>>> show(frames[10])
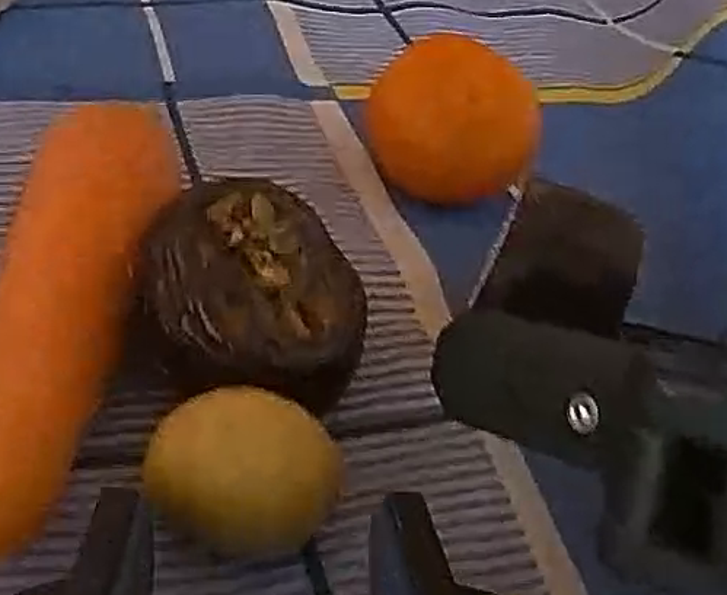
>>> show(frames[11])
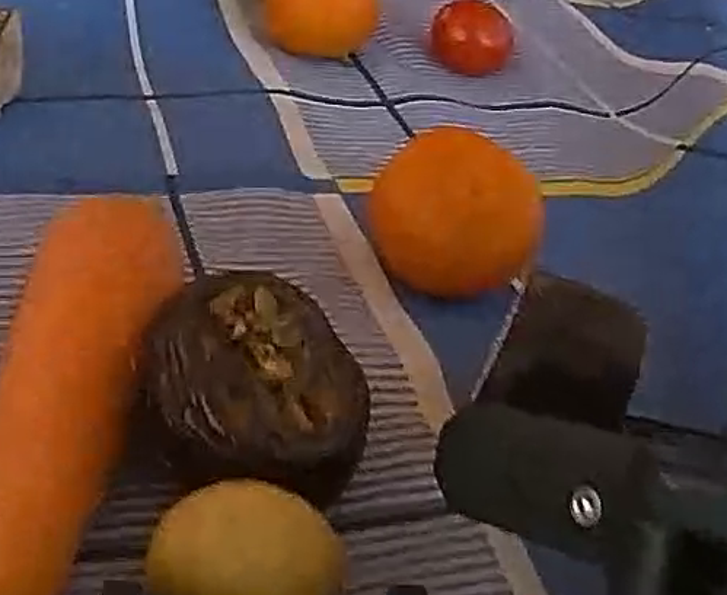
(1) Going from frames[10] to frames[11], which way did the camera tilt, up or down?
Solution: Up
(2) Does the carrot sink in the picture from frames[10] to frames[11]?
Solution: Yes
